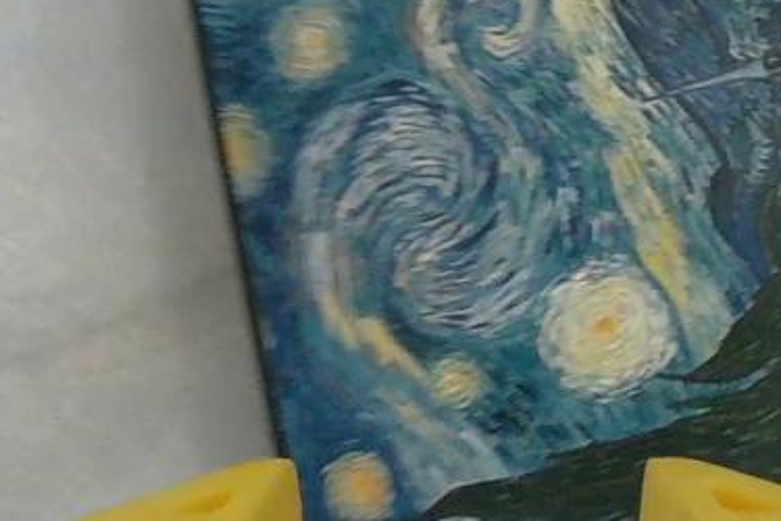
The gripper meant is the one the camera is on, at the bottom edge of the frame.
Q: What distance separates the lid from the camera (mm)?
A: The depth is 195 millimetres.
Q: Figure out whether the lid lies left or right of the hand.
A: It's right for the lid.
